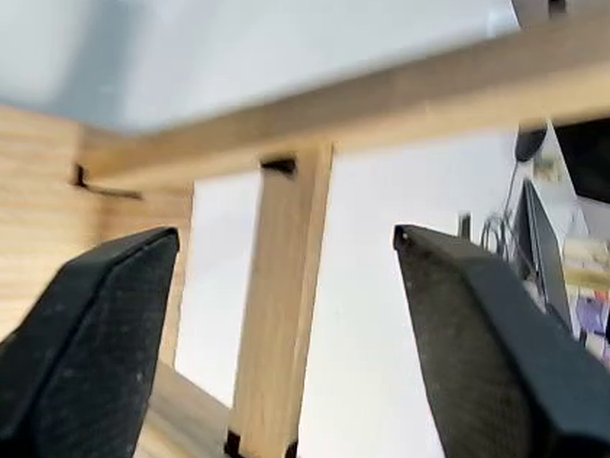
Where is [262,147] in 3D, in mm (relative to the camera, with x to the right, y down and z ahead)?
(-12, -23, 124)

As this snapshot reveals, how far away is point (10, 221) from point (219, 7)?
0.168 metres

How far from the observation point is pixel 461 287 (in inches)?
2.71

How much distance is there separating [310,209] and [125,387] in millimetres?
65

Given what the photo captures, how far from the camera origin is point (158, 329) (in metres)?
0.094

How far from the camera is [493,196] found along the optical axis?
0.653m

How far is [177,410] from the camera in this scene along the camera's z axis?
0.147 meters

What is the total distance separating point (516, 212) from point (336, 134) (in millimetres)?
698

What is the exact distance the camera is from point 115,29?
0.218m

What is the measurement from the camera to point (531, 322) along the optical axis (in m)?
0.062

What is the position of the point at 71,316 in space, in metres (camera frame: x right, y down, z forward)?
(-0.033, 0.012, 0.062)

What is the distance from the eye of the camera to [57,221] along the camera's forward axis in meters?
0.185

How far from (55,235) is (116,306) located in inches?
5.38

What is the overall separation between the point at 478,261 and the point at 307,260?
0.187 feet

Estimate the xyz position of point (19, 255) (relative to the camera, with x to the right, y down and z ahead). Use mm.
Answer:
(-113, 10, 174)

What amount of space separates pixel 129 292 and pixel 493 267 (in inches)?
2.41

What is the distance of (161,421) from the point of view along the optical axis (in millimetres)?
143

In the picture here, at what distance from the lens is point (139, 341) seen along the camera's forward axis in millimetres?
81
